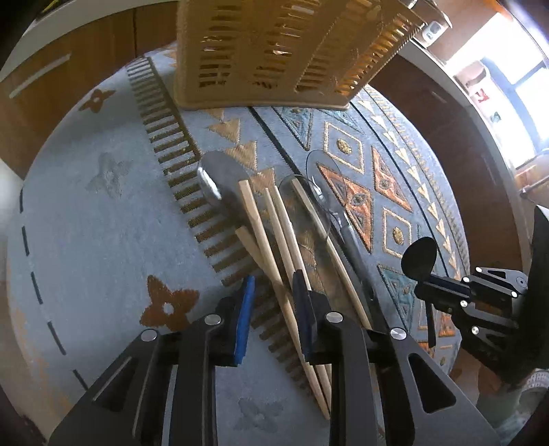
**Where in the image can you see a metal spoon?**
(213, 175)

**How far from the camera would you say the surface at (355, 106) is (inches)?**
About 8.4 inches.

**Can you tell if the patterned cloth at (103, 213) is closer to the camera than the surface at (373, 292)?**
yep

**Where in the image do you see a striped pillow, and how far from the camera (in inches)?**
I can't see the striped pillow here.

